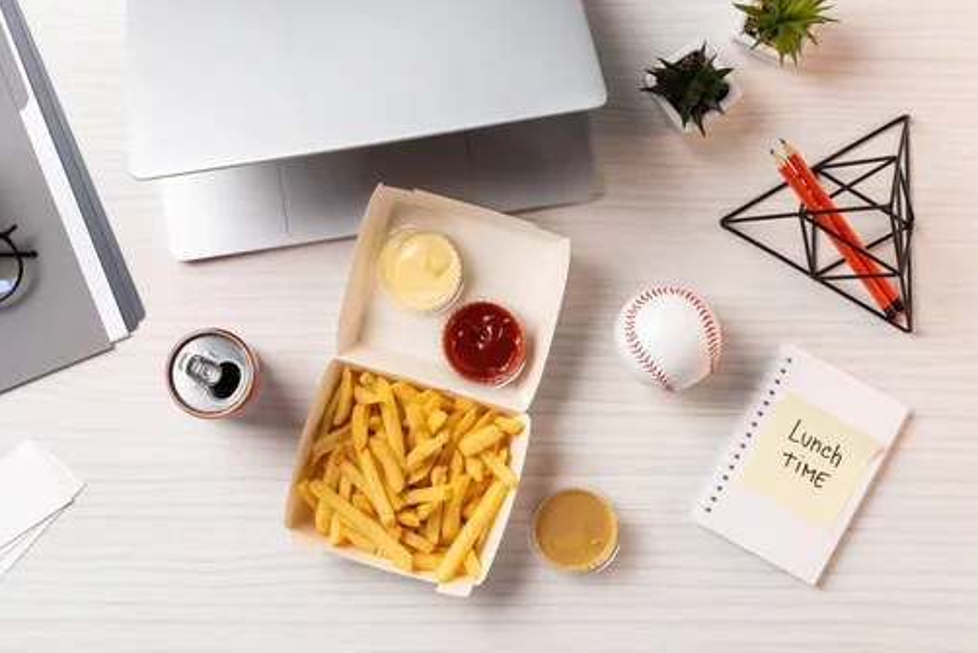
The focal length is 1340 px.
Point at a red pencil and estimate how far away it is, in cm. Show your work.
Location: (842, 227)
Edges: (782, 139), (902, 310)
Span in the image = sqrt((902 - 782)**2 + (310 - 139)**2) = 209 px
Real span ~ 14.7 cm
Depth = focal length * real span / span in the image = 1340 * 14.7 / 209 = 94.2 cm
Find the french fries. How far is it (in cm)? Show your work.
Location: (408, 474)
Edges: (316, 431), (497, 513)
Span in the image = sqrt((497 - 316)**2 + (513 - 431)**2) = 199 px
Real span ~ 13.8 cm
Depth = focal length * real span / span in the image = 1340 * 13.8 / 199 = 92.9 cm
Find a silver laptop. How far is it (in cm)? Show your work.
Location: (361, 76)
Edges: (131, 115), (591, 38)
Span in the image = sqrt((591 - 131)**2 + (115 - 38)**2) = 466 px
Real span ~ 30.9 cm
Depth = focal length * real span / span in the image = 1340 * 30.9 / 466 = 88.9 cm
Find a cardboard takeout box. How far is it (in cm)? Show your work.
Location: (417, 338)
Edges: (351, 560), (491, 213)
Span in the image = sqrt((491 - 351)**2 + (560 - 213)**2) = 374 px
Real span ~ 27.0 cm
Depth = focal length * real span / span in the image = 1340 * 27.0 / 374 = 96.7 cm
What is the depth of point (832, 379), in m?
0.95
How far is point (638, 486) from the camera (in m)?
0.95
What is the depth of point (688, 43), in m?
0.98
